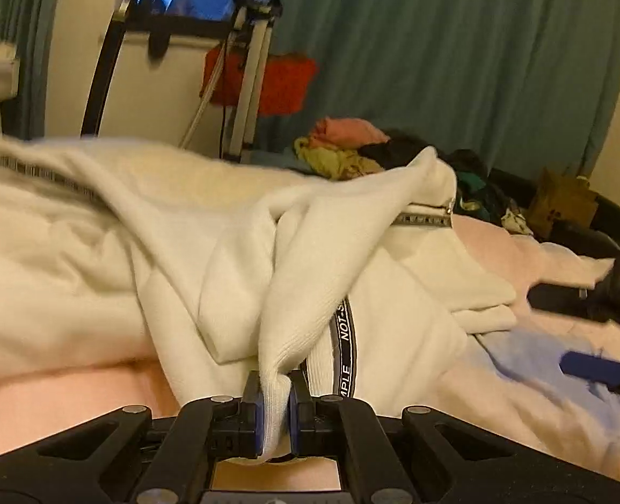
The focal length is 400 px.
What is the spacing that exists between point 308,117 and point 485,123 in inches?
31.12

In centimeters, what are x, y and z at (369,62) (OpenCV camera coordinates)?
(25.7, -78.5, 151.9)

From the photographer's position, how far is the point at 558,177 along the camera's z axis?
4.844 feet

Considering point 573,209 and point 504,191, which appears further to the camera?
point 504,191

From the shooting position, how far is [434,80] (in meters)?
1.543

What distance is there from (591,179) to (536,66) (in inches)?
26.17

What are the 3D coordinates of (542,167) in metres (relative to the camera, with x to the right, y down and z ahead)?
(1.140, -0.431, 1.694)

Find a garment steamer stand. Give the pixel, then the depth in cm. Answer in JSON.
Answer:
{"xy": [252, 73], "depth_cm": 103.3}

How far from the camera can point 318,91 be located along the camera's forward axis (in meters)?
1.548

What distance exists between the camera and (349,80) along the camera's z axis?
1543mm

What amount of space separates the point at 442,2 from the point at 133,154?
1.507 meters

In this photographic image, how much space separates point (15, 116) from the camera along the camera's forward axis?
138.1cm

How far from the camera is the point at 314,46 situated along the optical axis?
1450 mm

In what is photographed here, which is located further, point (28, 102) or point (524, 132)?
point (524, 132)

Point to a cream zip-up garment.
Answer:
(69, 256)

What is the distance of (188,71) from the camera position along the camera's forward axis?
152.8cm

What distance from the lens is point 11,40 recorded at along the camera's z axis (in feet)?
4.040

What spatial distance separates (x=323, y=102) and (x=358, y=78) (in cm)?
18.0
